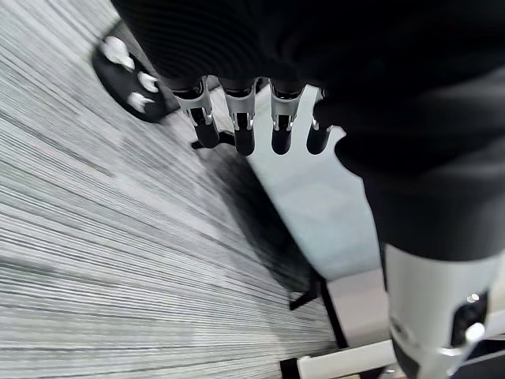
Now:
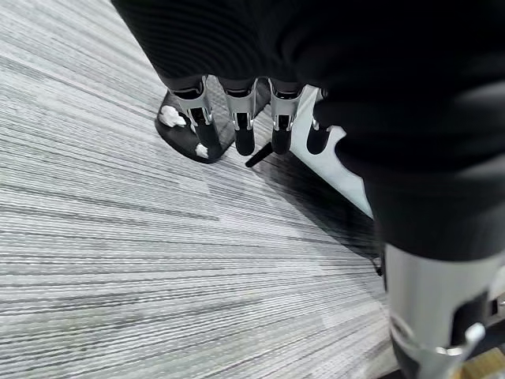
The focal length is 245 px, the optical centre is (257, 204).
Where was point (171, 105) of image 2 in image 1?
[122, 39]
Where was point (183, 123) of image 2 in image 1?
[130, 66]
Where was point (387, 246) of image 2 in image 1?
on the gripper
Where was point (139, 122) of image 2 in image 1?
[69, 36]
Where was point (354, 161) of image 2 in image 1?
on the gripper
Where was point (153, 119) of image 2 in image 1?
[91, 43]
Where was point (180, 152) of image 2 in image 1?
[107, 91]
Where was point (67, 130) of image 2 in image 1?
out of view
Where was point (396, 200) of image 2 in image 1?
on the gripper
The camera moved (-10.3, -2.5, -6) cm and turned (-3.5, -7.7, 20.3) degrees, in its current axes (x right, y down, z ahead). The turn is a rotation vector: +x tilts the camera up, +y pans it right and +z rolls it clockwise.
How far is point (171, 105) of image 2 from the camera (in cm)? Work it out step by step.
Same point in image 1: (122, 39)
Lens distortion: small
Without the rotation = (122, 39) rotated by (3.5, 7.7, -20.3) degrees = (110, 81)
Disparity in x = 110 − 171 = -61 px
Pixels from centre = 110 − 257 = -147 px
Depth = (focal length × move right − pixels from centre × move ahead) ÷ disparity = (245 × (-10.3) − (-147) × (-6)) ÷ (-61) = (-2523.5 − 882) ÷ (-61) = -3405.5 ÷ (-61) = 55.8 cm
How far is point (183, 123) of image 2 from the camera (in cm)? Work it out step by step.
Same point in image 1: (130, 66)
Lens distortion: small
Without the rotation = (130, 66) rotated by (3.5, 7.7, -20.3) degrees = (126, 102)
Disparity in x = 126 − 183 = -57 px
Pixels from centre = 126 − 257 = -131 px
Depth = (focal length × move right − pixels from centre × move ahead) ÷ disparity = (245 × (-10.3) − (-131) × (-6)) ÷ (-57) = (-2523.5 − 786) ÷ (-57) = -3309.5 ÷ (-57) = 58.1 cm
